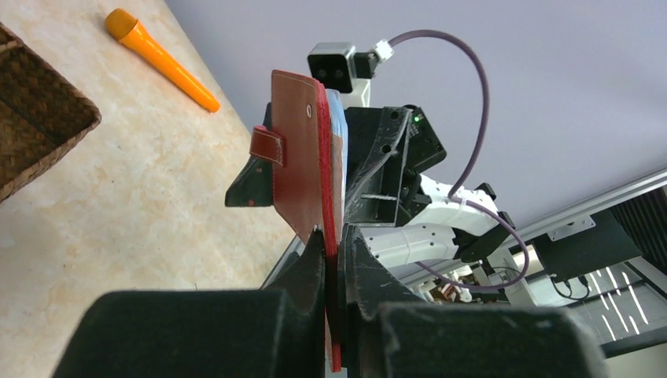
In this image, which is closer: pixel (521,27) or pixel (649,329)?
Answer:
pixel (521,27)
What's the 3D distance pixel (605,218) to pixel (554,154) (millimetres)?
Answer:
275 mm
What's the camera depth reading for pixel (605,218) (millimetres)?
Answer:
885 mm
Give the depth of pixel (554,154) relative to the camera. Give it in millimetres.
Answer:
781 mm
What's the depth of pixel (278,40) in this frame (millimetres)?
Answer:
801 mm
